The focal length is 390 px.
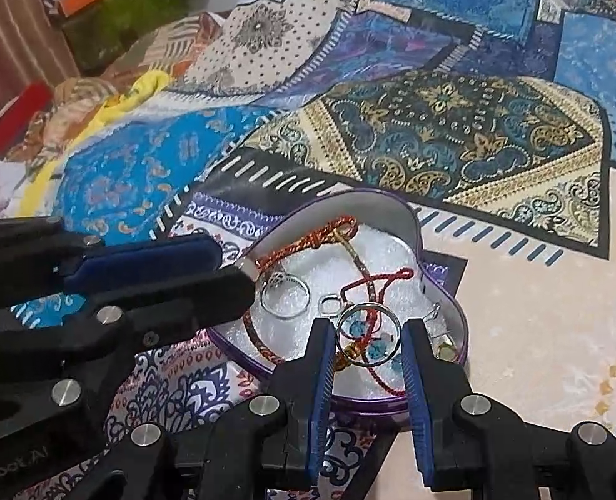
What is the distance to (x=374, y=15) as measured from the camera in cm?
47.8

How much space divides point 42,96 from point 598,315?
51.35 inches

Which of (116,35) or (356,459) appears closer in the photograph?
(356,459)

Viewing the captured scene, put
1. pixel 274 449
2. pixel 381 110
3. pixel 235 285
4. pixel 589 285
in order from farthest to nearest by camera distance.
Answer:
pixel 381 110, pixel 589 285, pixel 235 285, pixel 274 449

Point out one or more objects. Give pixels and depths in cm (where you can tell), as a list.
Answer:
- silver ring (285, 294)
- purple heart-shaped tin (436, 290): 13.9 cm
- patchwork bedspread (593, 312): 14.3 cm

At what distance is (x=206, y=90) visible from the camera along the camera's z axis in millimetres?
496

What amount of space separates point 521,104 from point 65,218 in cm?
38.4

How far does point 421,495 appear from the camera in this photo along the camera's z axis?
0.373 ft

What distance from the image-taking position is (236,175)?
0.244m

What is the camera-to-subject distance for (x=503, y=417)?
0.223 feet

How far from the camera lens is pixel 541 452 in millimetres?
60

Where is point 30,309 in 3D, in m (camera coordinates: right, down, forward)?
(-0.195, 0.042, 0.216)

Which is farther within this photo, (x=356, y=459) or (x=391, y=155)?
(x=391, y=155)

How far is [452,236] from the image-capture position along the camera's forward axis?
0.188 metres

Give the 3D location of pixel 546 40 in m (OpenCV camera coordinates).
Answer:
(0.340, -0.309, 0.426)

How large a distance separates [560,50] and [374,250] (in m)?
0.497

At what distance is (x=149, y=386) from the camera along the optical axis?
184mm

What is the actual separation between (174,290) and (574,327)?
0.538ft
